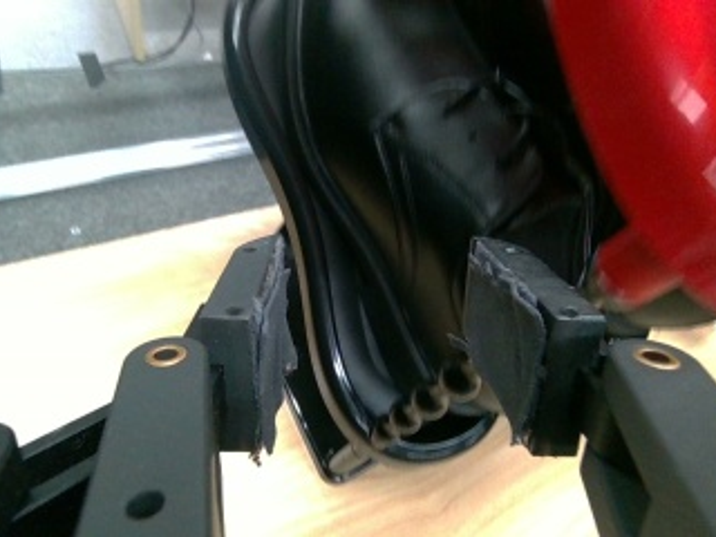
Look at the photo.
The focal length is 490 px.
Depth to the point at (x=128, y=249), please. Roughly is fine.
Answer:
395 mm
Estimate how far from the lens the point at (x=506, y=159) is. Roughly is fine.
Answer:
214 mm
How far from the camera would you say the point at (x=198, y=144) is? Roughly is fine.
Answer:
1305 mm
